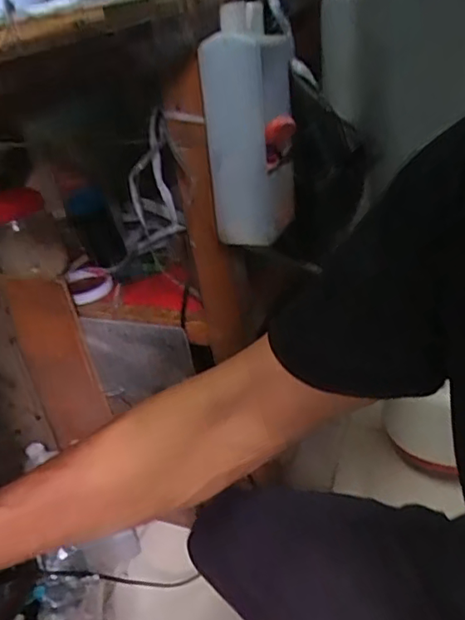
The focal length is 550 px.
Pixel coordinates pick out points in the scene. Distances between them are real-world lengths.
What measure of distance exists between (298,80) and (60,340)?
513 mm

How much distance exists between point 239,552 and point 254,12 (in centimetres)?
54.0

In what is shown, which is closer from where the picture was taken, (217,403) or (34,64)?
(34,64)

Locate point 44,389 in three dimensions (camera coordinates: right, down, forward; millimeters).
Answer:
(-300, 127, 877)

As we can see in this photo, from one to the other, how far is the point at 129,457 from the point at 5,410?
0.531 m

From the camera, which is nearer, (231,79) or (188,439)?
(188,439)

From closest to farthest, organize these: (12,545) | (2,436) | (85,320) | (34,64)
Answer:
(34,64) < (12,545) < (85,320) < (2,436)

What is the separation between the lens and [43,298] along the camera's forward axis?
0.805 m

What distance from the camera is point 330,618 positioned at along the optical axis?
21.12 inches

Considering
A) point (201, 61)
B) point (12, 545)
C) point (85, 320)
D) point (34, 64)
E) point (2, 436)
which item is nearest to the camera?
point (34, 64)

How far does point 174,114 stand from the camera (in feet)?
1.768

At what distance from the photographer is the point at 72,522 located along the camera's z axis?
1.237 feet

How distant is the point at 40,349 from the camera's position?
84.1 cm

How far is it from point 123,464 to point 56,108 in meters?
0.243

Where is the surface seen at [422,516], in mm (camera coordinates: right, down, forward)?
(192, 210, 557)

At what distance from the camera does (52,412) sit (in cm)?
90.0

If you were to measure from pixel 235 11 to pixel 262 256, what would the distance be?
0.916 ft

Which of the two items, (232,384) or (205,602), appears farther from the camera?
(205,602)

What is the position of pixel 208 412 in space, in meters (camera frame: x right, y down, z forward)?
(-0.018, 0.075, 0.398)

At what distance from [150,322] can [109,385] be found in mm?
153

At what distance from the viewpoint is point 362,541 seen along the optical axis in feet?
1.851

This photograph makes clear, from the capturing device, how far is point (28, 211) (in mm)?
821

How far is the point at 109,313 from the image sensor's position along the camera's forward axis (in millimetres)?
741
